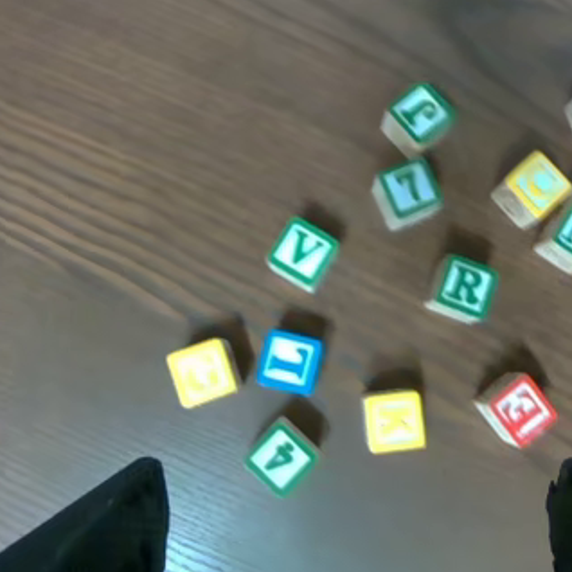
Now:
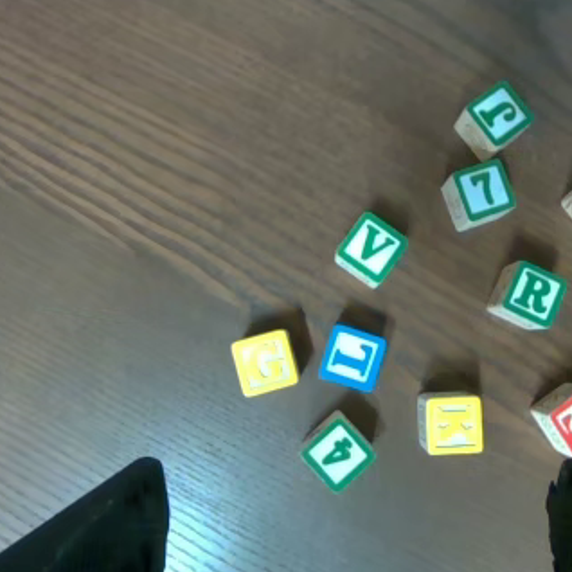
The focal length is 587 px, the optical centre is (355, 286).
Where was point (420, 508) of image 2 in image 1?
[370, 507]
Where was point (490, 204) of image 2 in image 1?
[416, 200]
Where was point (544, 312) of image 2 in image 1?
[476, 303]
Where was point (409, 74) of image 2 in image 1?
[332, 80]
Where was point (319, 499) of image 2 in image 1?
[267, 506]
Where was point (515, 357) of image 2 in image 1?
[455, 350]
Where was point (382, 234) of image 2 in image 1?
[311, 238]
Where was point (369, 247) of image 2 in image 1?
[299, 251]
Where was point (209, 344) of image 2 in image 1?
[151, 359]
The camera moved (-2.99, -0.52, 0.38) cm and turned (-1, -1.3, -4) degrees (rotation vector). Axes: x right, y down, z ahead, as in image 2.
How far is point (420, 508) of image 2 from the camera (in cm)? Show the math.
Match in image 1: (370, 507)
Lens distortion: small
Without the rotation = (370, 507) rotated by (1, 1.3, 4) degrees = (368, 496)
Shift in x = 368 - 420 = -52 px
Pixels from centre = 368 - 355 = 13 px
Depth = (focal length · move right - pixels from centre · move ahead) / shift = (587 · (-2.99) - 13 · 0.38) / (-52) = (-1755.13 - 4.94) / (-52) = -1760.07 / (-52) = 33.8 cm
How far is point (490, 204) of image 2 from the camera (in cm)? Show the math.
Match in image 1: (416, 200)
Lens distortion: small
Without the rotation = (416, 200) rotated by (1, 1.3, 4) degrees = (436, 194)
Shift in x = 436 - 490 = -54 px
Pixels from centre = 436 - 355 = 81 px
Depth = (focal length · move right - pixels from centre · move ahead) / shift = (587 · (-2.99) - 81 · 0.38) / (-54) = (-1755.13 - 30.78) / (-54) = -1785.91 / (-54) = 33.1 cm
